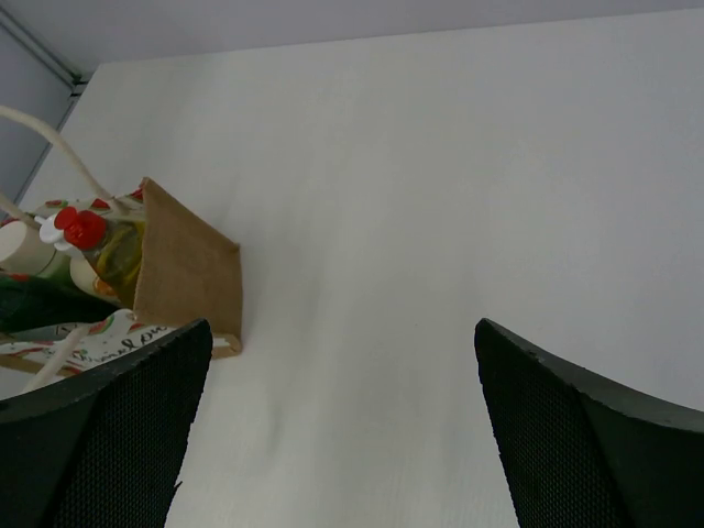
| the canvas bag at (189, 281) distance from viewpoint | 16.5 in |
| the white cap at (25, 253) approach depth from the gripper tips | 7.6 in |
| side offset from the fingertips to the canvas bag | 6.0 in to the left |
| the white cap at (25, 253) offset from gripper (L/R) | 12.2 in to the left |
